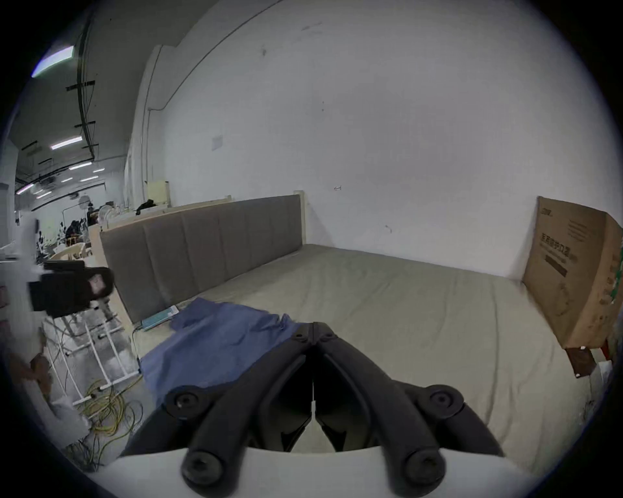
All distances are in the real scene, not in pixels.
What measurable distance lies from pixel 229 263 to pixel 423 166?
109.5 cm

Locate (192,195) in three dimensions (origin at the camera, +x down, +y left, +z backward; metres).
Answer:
(-0.754, 1.643, -2.145)

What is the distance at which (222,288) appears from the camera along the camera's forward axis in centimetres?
72.9

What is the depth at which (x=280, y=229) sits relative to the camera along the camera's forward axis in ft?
3.527

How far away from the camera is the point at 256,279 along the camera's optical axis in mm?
804

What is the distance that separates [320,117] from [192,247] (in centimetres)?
106.4

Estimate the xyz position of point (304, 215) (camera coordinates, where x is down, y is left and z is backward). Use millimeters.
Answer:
(-235, 51, -1273)

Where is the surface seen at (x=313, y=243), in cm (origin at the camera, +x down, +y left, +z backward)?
(-4.1, -1.3, -132.0)

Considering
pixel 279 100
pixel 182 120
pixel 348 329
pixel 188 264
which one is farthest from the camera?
pixel 182 120

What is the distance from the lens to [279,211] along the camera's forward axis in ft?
3.432

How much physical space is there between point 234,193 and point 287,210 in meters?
0.864

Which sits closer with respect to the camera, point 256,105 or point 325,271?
point 325,271

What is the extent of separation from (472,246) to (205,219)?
1.321m

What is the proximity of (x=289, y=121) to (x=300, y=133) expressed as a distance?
0.477ft

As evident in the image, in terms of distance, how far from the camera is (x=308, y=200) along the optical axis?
48.77 inches

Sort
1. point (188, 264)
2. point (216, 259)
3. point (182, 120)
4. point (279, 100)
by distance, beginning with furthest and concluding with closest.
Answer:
point (182, 120) → point (279, 100) → point (216, 259) → point (188, 264)

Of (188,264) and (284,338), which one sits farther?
(188,264)

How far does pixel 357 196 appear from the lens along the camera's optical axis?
3.461 ft

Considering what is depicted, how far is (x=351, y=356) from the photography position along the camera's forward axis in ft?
0.237

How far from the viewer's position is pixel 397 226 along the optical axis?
3.198 ft

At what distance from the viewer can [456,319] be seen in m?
0.460

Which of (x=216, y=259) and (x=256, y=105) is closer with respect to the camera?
(x=216, y=259)

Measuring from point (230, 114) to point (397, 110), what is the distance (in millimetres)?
1543
